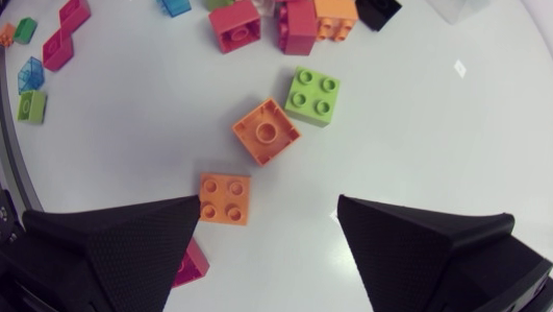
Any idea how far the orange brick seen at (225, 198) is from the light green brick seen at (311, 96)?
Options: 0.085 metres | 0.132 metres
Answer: 0.085 metres
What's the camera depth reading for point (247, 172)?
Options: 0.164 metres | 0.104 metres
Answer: 0.164 metres
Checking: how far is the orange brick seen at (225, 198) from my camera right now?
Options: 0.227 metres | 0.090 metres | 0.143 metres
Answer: 0.143 metres
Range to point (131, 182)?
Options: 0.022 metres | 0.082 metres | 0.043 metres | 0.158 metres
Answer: 0.158 metres
